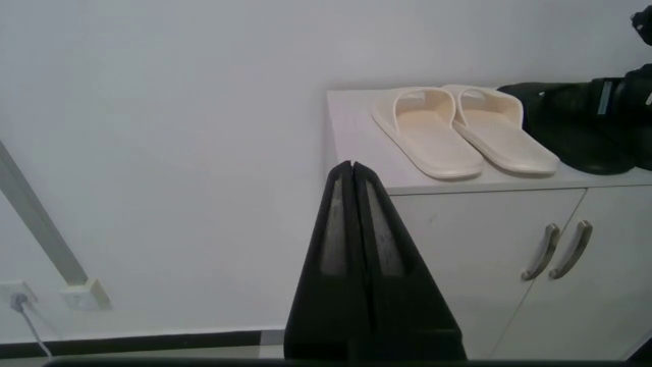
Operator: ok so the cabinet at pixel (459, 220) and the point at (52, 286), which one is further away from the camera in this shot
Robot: the point at (52, 286)
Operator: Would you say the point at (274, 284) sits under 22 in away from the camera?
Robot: no
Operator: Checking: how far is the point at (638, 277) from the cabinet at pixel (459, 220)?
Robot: 30.2 cm
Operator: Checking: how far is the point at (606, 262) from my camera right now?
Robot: 40.6 cm
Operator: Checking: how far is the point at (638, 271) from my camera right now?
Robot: 42.2 cm
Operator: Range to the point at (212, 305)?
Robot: 79.7 cm
